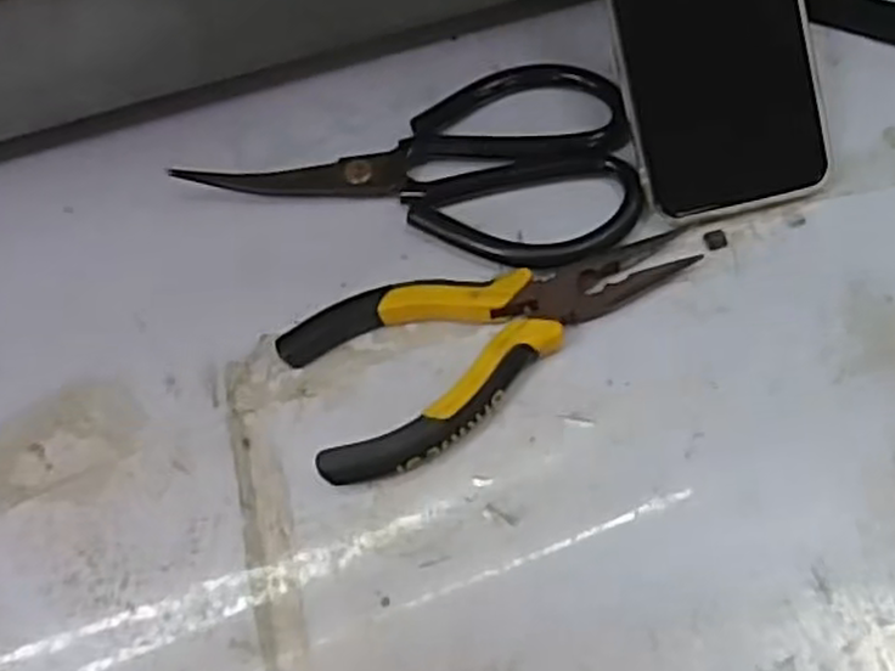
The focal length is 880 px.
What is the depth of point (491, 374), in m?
0.323
